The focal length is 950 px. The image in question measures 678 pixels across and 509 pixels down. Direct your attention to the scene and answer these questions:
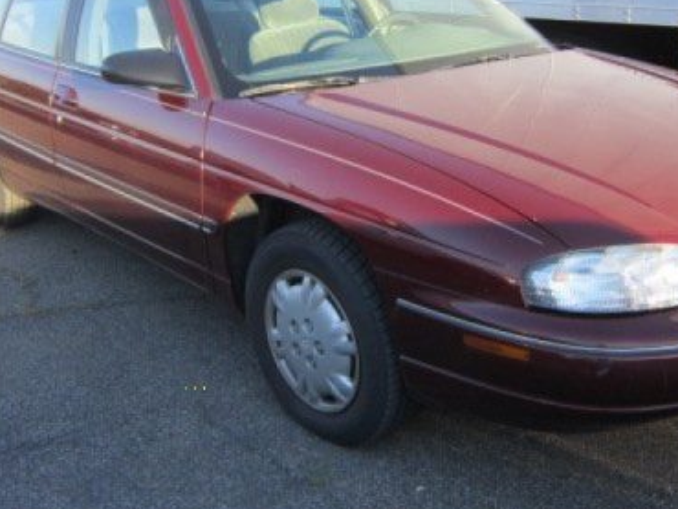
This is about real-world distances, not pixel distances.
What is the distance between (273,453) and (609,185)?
4.37 ft

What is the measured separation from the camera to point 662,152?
273 cm

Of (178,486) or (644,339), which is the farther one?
(178,486)

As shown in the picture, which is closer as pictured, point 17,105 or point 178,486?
point 178,486

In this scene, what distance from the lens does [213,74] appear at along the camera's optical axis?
3.30m

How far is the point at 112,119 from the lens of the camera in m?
3.73

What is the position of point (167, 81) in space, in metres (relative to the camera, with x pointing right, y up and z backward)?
(-0.60, 0.60, -3.33)

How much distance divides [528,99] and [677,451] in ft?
3.99

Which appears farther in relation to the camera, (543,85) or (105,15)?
(105,15)

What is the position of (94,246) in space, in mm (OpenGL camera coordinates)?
(-1260, 48, -5032)

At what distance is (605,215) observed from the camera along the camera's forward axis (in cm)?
238

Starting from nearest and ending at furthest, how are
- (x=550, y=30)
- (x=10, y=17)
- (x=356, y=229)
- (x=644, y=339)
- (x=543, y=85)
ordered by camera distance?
1. (x=644, y=339)
2. (x=356, y=229)
3. (x=543, y=85)
4. (x=10, y=17)
5. (x=550, y=30)

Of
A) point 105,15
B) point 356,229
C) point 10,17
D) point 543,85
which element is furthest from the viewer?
point 10,17

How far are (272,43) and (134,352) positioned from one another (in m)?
1.31

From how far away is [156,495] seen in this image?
2.87 metres

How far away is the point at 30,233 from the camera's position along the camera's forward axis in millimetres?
5306

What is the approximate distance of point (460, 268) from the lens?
95.7 inches

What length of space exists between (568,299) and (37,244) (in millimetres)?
3530

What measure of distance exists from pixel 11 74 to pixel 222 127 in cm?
185

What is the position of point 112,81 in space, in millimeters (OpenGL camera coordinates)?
(-837, 643, -3555)

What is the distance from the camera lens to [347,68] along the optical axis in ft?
11.2

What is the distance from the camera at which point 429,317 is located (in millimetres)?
2538

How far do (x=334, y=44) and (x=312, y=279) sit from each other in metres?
1.06
